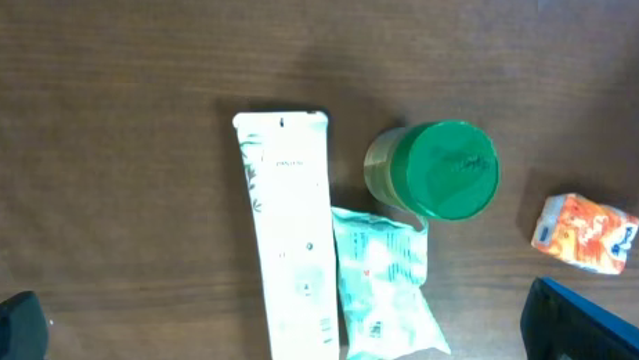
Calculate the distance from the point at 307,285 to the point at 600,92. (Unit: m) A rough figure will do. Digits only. 0.32
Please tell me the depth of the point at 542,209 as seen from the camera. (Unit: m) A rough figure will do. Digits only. 0.41
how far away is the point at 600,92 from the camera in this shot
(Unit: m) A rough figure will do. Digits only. 0.43
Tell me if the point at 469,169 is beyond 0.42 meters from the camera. No.
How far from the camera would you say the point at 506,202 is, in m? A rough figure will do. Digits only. 0.41
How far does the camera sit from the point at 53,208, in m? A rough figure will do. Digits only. 0.32
